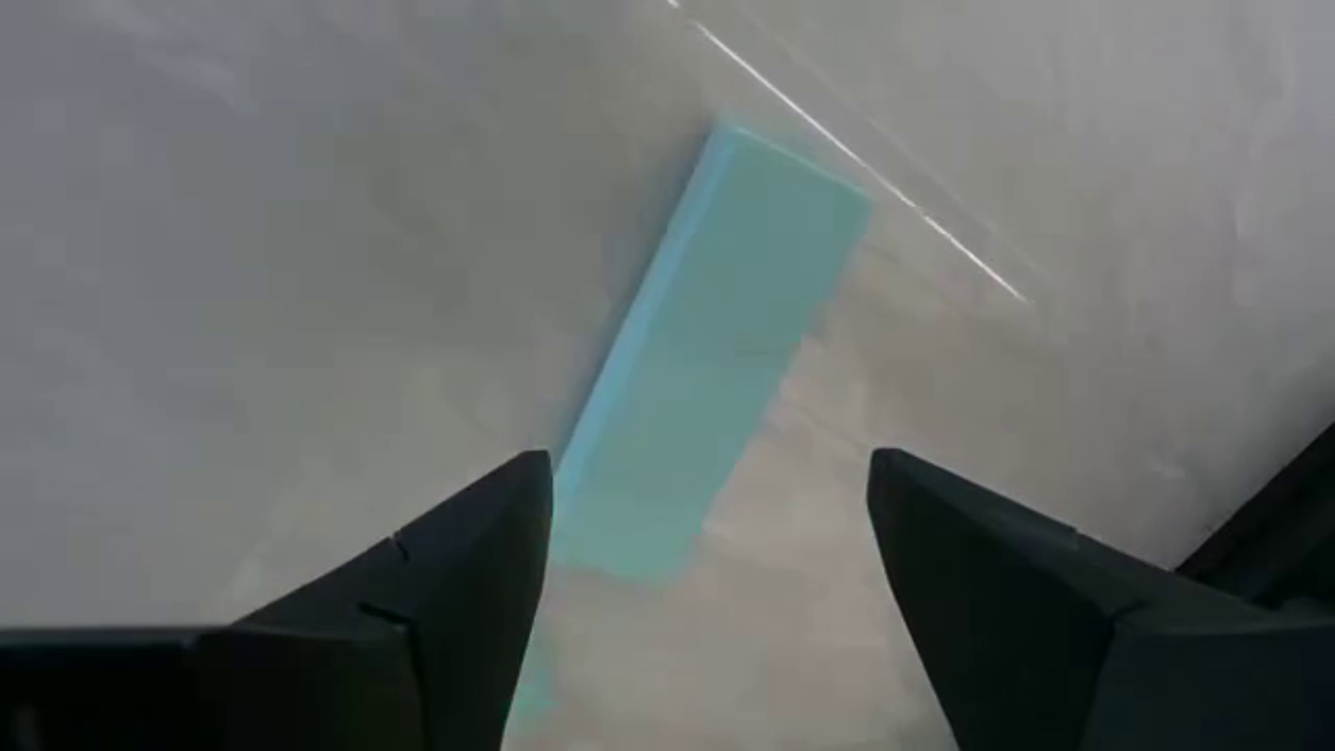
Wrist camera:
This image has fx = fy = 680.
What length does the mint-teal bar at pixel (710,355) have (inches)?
Approx. 4.1 inches.

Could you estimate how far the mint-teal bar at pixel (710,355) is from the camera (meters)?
Approx. 0.145 meters.

